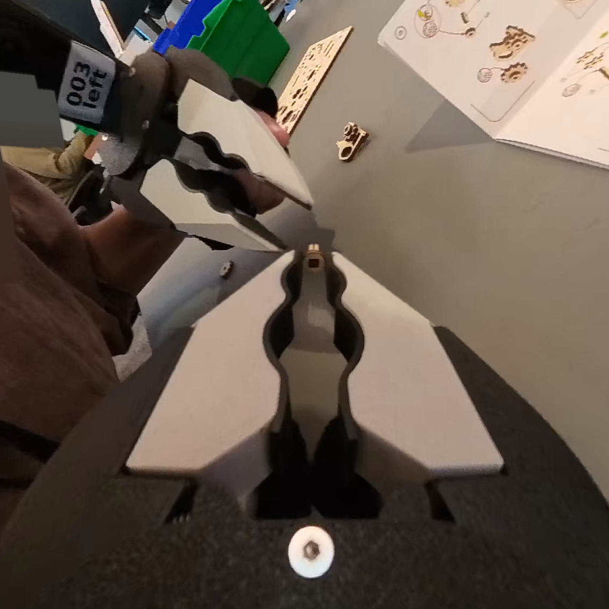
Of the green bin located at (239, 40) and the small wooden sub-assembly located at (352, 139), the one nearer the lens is the small wooden sub-assembly.
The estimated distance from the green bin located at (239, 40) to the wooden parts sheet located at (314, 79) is 18 centimetres.
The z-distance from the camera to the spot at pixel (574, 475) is 6 centimetres.
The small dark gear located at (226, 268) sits 39 centimetres from the camera.
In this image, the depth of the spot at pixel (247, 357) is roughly 9 centimetres.
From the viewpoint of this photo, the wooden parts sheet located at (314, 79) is 44 centimetres away.
